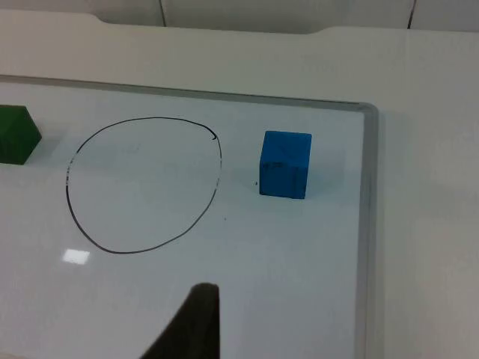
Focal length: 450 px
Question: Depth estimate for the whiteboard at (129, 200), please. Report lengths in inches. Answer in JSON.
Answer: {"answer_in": 19}

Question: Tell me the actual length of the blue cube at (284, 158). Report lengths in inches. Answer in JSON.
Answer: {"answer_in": 3}

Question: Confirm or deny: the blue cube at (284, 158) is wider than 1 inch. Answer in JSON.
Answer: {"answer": true}

